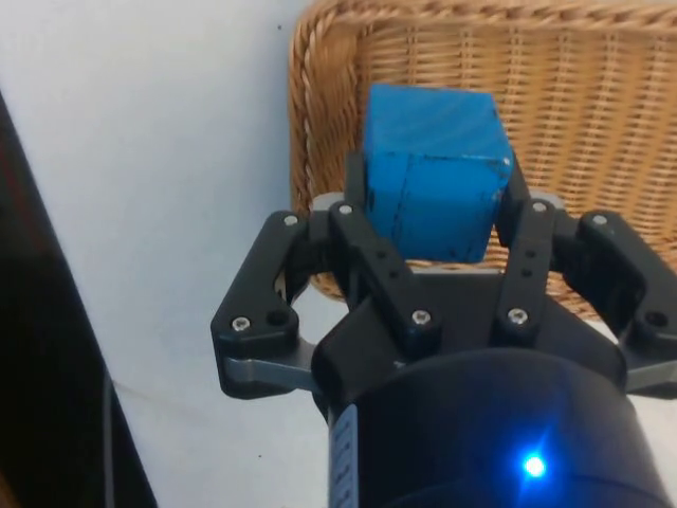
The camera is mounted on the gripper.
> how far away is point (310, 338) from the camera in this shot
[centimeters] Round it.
51 cm
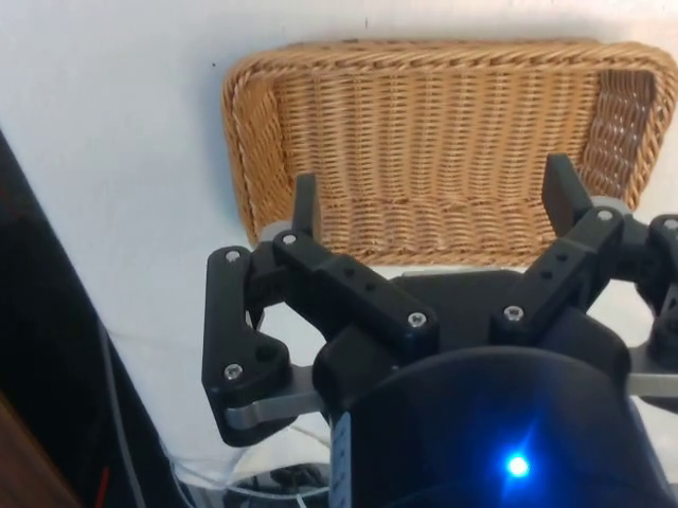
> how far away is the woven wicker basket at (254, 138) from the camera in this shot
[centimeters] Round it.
46 cm
